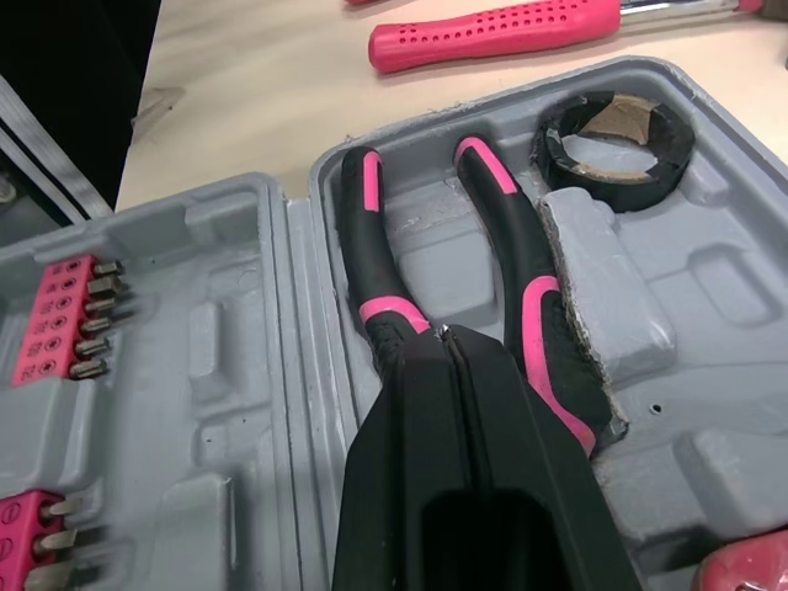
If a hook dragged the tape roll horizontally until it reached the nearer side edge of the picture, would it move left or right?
Right
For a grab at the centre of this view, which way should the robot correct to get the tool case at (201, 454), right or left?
Left
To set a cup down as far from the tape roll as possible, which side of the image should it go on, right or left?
Left
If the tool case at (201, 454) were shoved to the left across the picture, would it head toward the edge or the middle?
The edge
